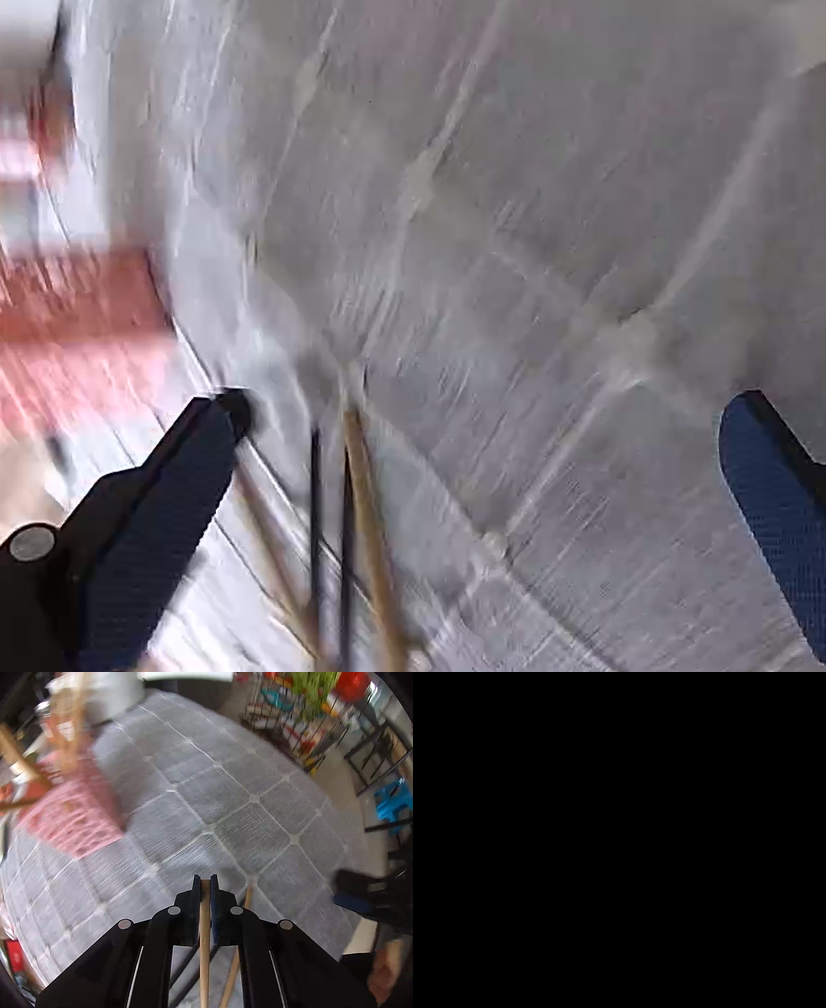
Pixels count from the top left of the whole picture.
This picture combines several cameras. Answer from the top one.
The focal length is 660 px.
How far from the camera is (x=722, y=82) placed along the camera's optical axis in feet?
0.346

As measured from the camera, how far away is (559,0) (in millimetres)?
128

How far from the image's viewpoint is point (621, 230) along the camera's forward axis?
5.04 inches

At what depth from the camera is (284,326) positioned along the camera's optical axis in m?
0.233

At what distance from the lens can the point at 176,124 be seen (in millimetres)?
285

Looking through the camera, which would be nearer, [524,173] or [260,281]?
[524,173]

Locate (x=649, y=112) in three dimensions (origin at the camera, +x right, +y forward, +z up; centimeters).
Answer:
(4.6, 11.8, 4.3)

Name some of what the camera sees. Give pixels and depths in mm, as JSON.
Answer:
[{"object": "small jar", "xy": [7, 152], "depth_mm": 387}, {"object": "pink holder", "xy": [73, 346], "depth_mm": 277}]

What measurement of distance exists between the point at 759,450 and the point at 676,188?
0.173 ft

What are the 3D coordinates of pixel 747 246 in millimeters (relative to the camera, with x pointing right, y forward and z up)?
(61, 108, 15)

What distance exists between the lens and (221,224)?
26.0 centimetres

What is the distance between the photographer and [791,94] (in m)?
0.096

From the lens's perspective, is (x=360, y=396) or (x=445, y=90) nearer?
(x=445, y=90)

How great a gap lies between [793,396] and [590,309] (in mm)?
48

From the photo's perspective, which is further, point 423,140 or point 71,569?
point 423,140

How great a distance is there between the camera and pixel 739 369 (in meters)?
0.114

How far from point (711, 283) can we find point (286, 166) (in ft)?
0.500

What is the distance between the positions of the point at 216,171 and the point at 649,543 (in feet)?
0.705
